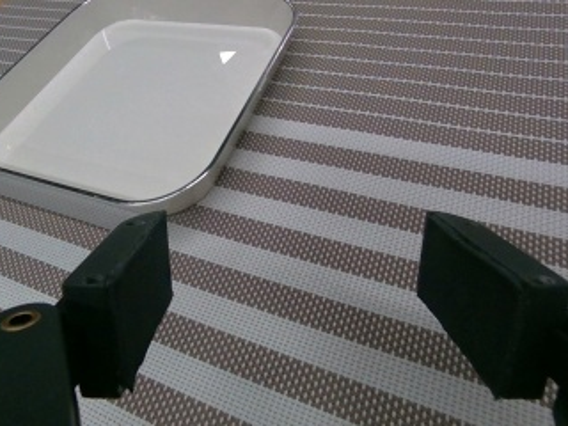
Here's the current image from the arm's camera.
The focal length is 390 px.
Pixel (41,77) vs pixel (398,325): is the first one farther from the camera? Yes or no?
yes

From the camera, how far is pixel (503,25)?
Roughly 203 mm from the viewpoint.

Please tell me the depth of pixel (535,377) as seen from the camera.
Its depth is about 70 mm.

